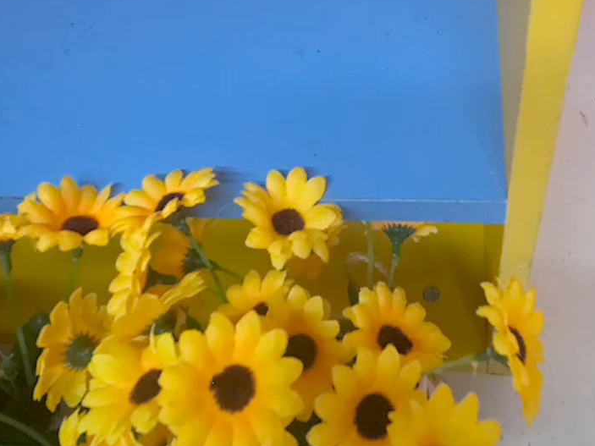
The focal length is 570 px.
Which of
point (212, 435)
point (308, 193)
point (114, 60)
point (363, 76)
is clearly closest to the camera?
point (212, 435)

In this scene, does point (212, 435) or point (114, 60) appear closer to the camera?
point (212, 435)

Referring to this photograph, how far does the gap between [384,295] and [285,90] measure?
0.313 feet

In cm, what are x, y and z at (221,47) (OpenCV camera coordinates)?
(-3.4, -7.8, 27.1)

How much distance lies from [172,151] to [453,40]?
0.128 m

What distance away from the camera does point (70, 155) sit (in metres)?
0.251

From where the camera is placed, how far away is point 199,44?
275mm

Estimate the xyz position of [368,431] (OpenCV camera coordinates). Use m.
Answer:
(0.022, 0.056, 0.171)

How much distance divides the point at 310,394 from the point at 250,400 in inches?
0.85

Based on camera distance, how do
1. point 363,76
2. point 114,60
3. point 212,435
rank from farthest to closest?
point 114,60
point 363,76
point 212,435

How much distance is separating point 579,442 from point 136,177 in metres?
0.236

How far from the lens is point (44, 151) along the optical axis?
0.257m

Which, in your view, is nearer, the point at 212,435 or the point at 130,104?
the point at 212,435

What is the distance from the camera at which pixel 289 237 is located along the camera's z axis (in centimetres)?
19.6

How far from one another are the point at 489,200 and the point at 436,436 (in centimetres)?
7.7

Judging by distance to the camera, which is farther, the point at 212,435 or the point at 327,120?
the point at 327,120

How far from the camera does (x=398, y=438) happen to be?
155 mm

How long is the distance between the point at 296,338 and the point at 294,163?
0.206ft

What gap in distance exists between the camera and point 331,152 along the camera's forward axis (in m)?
0.220

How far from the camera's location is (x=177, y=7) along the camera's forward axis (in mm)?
296

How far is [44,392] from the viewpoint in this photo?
0.214 m

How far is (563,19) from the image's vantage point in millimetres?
126

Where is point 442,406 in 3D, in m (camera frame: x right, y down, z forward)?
(0.041, 0.046, 0.156)
